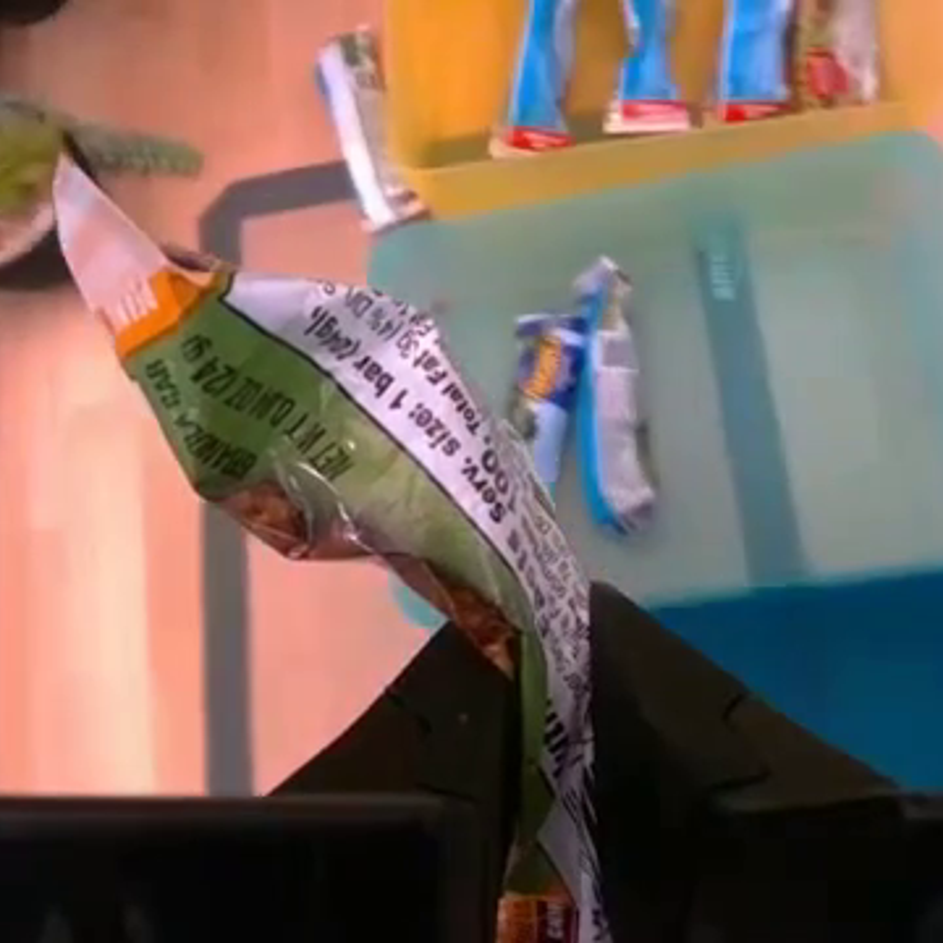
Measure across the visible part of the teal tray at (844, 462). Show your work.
True size ≈ 20.2 cm
Edge pixels: (666, 182), (743, 589)
Size in the image = sqrt((743 - 666)^2 + (589 - 182)^2) = 414 px
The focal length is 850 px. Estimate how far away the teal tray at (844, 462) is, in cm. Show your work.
Depth = focal length * true size / size in the image = 850 * 20.2 / 414 = 41.5 cm
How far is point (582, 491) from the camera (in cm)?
41.1
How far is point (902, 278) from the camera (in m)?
0.411
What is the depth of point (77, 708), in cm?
44.3
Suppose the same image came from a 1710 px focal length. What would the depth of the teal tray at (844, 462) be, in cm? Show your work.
Depth = focal length * true size / size in the image = 1710 * 20.2 / 414 = 83.4 cm
